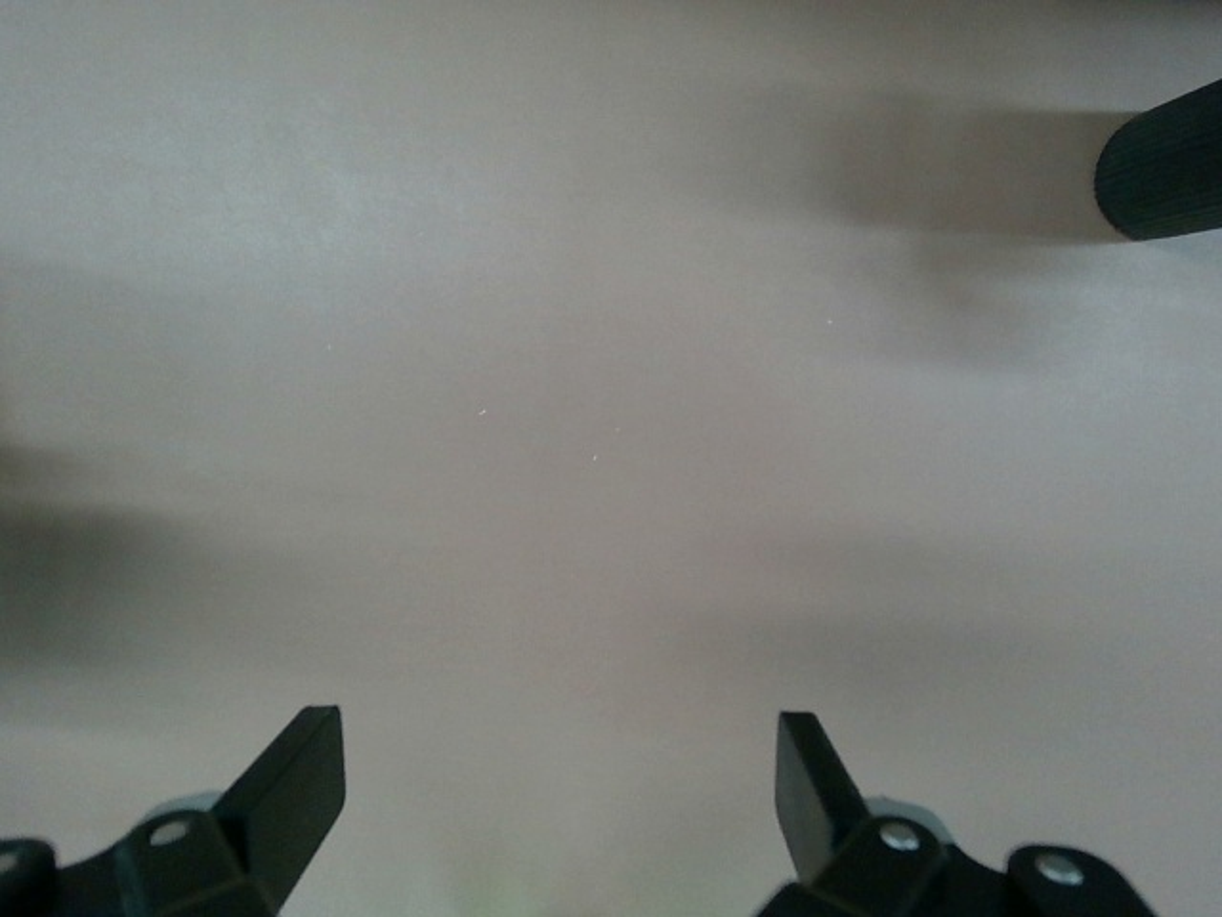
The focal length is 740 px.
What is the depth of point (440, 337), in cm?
58.2
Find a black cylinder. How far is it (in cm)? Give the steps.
Position in the image: (1159, 163)
Edges: (1158, 107), (1158, 237)
Span in pixels = 237 - 107 = 130 px
True span ≈ 8.9 cm
Distance from the camera = focal length * true span / span in pixels = 740 * 8.9 / 130 = 50.7 cm
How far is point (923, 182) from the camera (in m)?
0.568
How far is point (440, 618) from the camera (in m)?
0.621
